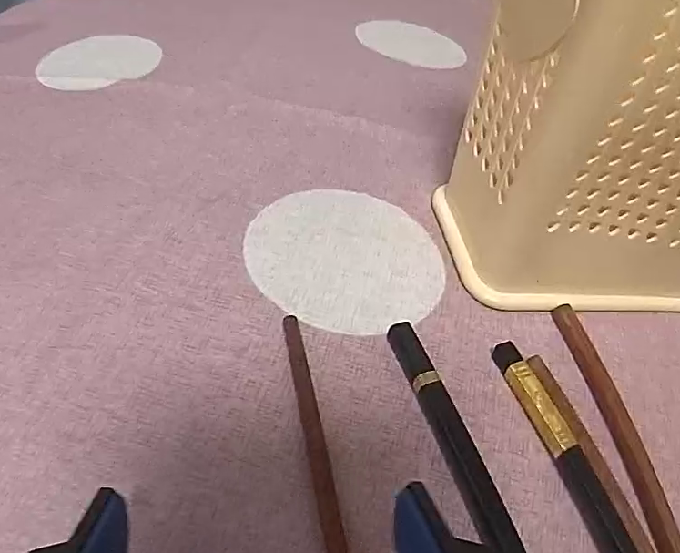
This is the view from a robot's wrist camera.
Depth-wise, of the spot at pixel (319, 428) and the spot at pixel (234, 44), the nearer is the spot at pixel (319, 428).
Depth-wise, of the spot at pixel (358, 70) and the spot at pixel (336, 403), the nearer is the spot at pixel (336, 403).
Depth-wise, of the spot at pixel (657, 540) and the spot at pixel (54, 138), the nearer is the spot at pixel (657, 540).
Relative to the camera, the spot at pixel (507, 378) sits at a depth of 16.7 centimeters.
